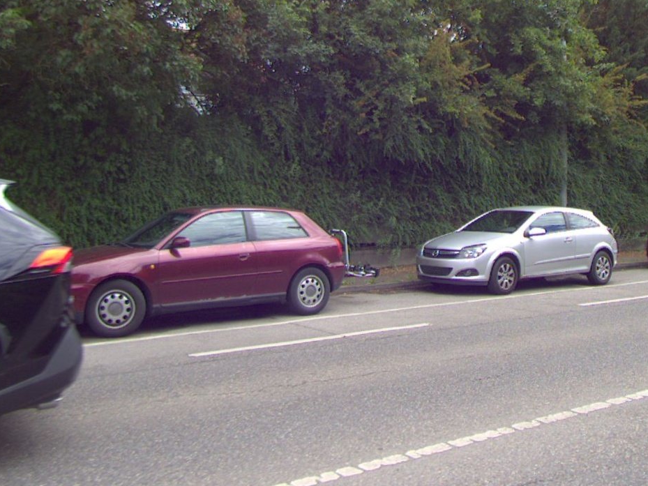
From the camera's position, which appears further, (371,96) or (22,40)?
(371,96)

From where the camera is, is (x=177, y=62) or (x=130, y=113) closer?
(x=177, y=62)

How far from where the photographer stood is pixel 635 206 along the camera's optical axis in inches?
735

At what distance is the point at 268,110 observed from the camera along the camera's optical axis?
1234cm

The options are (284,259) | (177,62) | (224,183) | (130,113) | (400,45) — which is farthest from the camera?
(400,45)

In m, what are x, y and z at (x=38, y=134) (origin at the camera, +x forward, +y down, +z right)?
(10.63, -1.59, -4.31)

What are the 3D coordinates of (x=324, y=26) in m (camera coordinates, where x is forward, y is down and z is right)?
(12.60, -3.89, 0.00)

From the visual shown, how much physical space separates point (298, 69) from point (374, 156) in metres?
2.40

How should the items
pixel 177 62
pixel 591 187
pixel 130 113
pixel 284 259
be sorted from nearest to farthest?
1. pixel 284 259
2. pixel 177 62
3. pixel 130 113
4. pixel 591 187

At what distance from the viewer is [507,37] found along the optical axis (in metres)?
14.7

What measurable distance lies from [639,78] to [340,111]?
34.6ft

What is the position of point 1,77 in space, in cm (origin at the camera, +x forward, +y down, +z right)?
(1069, -244, -491)

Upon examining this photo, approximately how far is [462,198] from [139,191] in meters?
7.04

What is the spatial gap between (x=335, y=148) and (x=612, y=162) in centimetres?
894

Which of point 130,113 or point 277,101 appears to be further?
point 277,101

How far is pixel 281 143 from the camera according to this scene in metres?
12.9

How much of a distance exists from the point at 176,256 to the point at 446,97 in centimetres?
1009

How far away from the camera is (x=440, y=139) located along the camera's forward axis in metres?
14.1

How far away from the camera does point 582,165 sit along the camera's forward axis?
57.4 ft

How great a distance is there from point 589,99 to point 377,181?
5459mm

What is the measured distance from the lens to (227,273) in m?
8.62

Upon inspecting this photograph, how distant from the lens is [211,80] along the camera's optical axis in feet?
41.8

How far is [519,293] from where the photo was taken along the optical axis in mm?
10607
